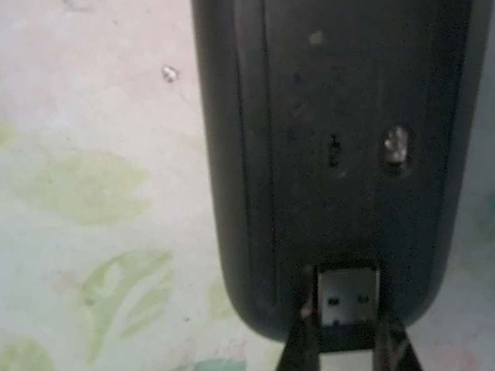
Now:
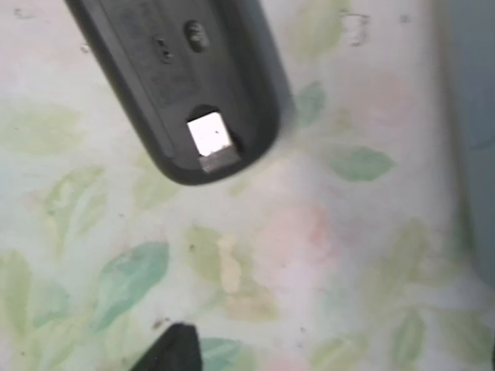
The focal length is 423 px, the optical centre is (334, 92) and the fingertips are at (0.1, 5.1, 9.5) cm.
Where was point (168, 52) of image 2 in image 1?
[340, 154]
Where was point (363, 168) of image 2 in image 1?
out of view
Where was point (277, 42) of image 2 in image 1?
[479, 111]
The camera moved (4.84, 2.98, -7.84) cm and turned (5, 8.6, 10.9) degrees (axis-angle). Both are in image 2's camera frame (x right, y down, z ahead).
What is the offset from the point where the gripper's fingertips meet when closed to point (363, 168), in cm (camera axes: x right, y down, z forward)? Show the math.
Match in image 1: out of view, so can't triangulate
Depth by eye: about 22.3 cm
Right of the camera: about 1.5 cm
Down from the camera: about 3.7 cm
Offset = (right, down, depth) - fingertips = (1.5, 3.7, 22.3) - (0.1, 5.1, 9.5) = (1.4, -1.4, 12.8) cm
If I closed now, would that point be between the fingertips? no
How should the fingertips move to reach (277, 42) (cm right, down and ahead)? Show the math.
Match in image 1: (479, 111)
Lens distortion: small
Corrected for the turn = (479, 111) rotated by (-5, -8.6, -10.9) degrees = (416, 126)
Parallax in x = 416 - 277 = 139 px
Pixels from centre = 416 - 334 = 82 px
Depth = (focal length * move right - pixels from centre * move ahead) / parallax = (423 * 4.84 - 82 * (-7.84)) / 139 = (2047.32 - (-642.88)) / 139 = 2690.2 / 139 = 19.4 cm
Right of the camera: about -2.6 cm
Down from the camera: about -2.1 cm
Offset = (right, down, depth) - fingertips = (-2.6, -2.1, 19.4) - (0.1, 5.1, 9.5) = (-2.7, -7.2, 9.9) cm
If I closed now, would that point be between the fingertips? no
